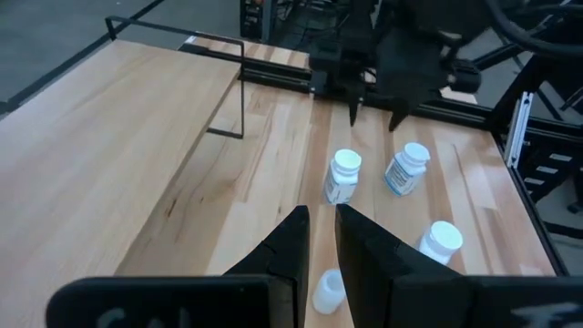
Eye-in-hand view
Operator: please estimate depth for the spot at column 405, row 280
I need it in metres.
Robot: 0.056
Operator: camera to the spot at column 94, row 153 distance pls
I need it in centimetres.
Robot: 28.9
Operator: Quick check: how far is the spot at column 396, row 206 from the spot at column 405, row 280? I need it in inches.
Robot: 17.9
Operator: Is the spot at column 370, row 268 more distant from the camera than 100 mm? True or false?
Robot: false
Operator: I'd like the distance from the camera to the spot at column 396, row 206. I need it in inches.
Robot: 19.0
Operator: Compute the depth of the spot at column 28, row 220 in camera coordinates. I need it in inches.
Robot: 9.3
